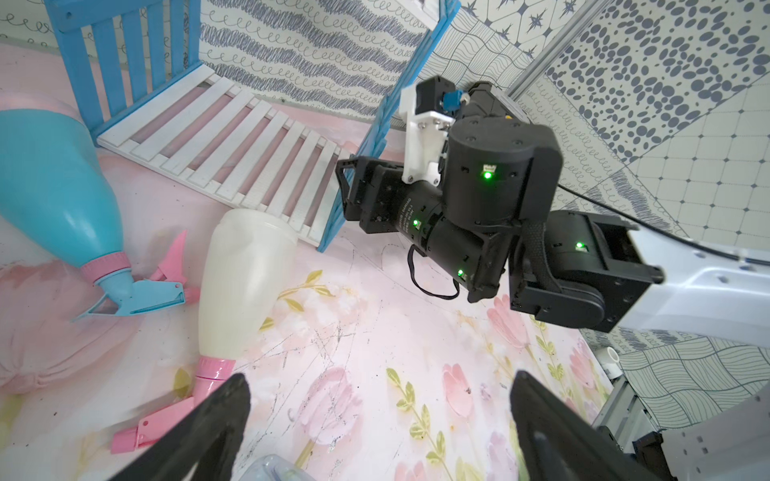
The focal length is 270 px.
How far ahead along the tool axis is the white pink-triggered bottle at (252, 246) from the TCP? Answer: 16.8 cm forward.
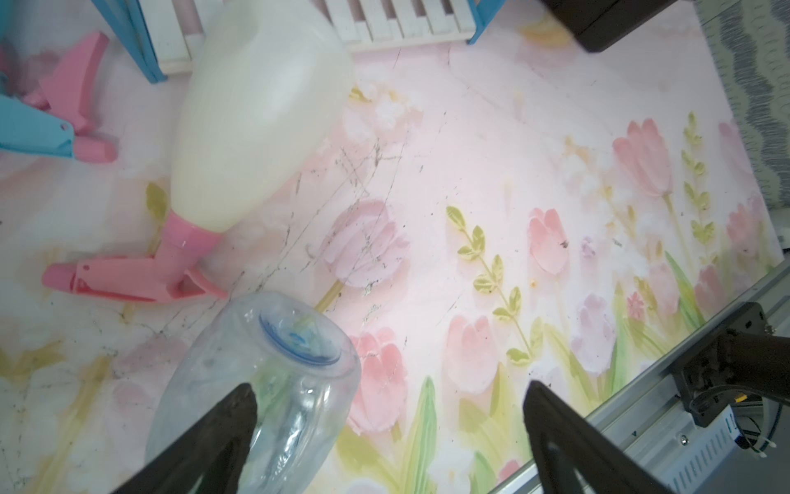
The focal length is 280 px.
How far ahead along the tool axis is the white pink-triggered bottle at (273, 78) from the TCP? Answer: 10.6 cm forward.
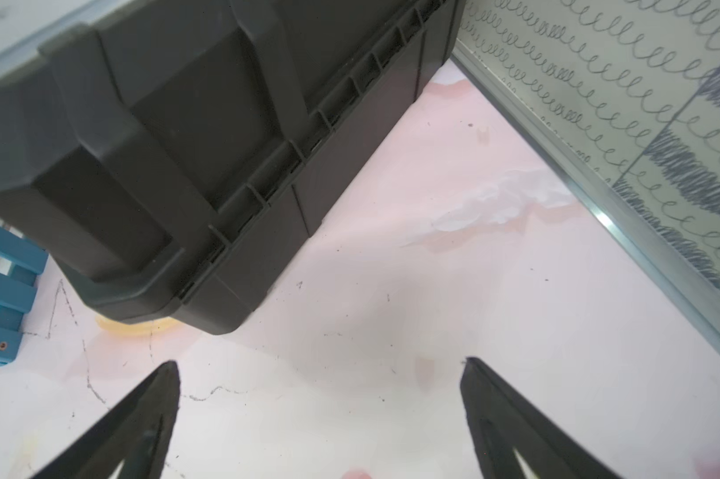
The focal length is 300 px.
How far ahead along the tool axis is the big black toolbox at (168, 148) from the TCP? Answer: 4.6 cm forward.
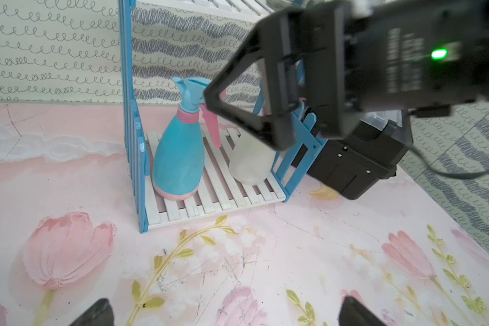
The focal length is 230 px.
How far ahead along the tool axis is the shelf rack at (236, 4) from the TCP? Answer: 30.9 cm forward.
